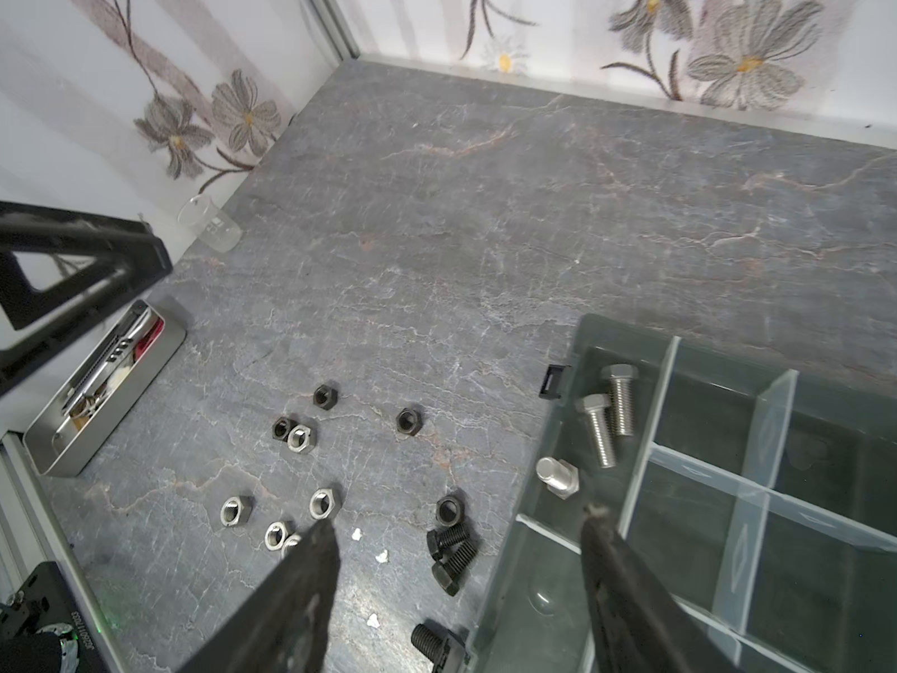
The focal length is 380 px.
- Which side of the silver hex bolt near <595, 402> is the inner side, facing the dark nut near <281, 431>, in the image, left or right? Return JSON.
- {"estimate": "left"}
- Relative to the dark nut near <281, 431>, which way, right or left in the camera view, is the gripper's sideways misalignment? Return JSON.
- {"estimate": "right"}
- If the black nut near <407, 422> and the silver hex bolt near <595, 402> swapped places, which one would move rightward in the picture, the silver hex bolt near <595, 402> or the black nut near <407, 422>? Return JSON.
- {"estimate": "the black nut"}
